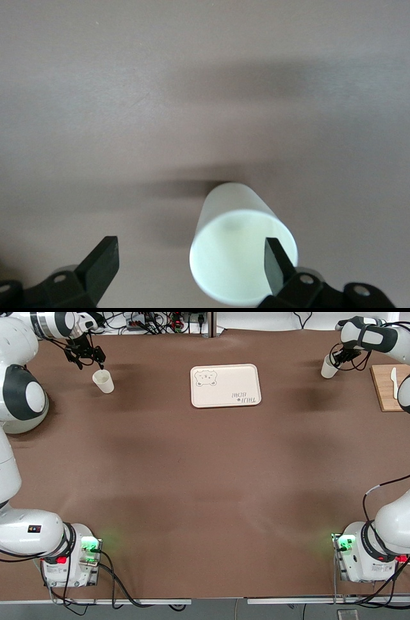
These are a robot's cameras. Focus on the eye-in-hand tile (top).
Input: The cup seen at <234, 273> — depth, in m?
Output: Roughly 0.189 meters.
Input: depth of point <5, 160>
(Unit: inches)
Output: Roughly 9.4 inches.
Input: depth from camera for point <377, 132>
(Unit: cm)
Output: Roughly 23.5 centimeters.
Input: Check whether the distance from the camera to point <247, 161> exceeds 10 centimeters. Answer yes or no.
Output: Yes.
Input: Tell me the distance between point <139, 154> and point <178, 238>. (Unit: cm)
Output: Roughly 9.7 centimeters.
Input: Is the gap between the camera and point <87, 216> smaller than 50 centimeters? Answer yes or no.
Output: Yes.
